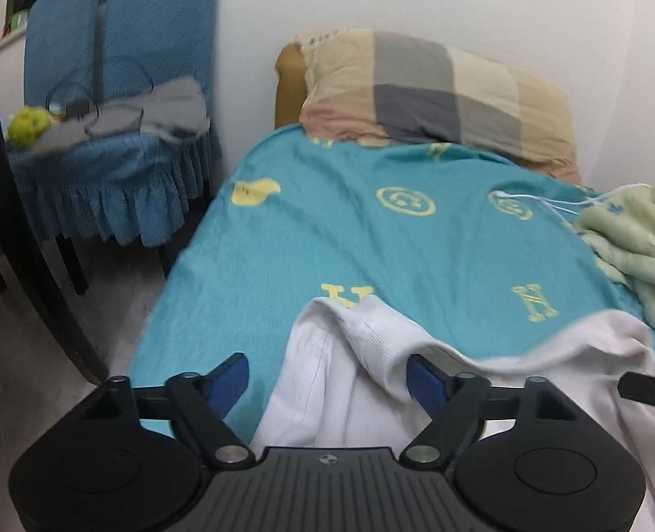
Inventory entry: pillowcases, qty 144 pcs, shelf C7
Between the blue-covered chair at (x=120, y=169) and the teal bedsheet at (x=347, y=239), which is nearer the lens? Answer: the teal bedsheet
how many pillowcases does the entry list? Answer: 144 pcs
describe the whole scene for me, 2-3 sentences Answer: A bed with a teal sheet printed with yellow designs has a checked pillow at its head and a crumpled white cloth lying near the front. A chair with a ruffled blue cover stands to the left, with a grey cloth and a yellow item on its seat. Black gripper parts fill the bottom of the view.
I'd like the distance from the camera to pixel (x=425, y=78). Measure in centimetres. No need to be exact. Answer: 54cm
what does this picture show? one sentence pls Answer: A black gripper in front of a bed that has a white cloth lying on it, with a covered chair off to the left.
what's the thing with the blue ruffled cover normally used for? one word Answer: Sitting
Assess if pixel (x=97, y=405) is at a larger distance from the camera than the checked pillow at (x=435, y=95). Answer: no
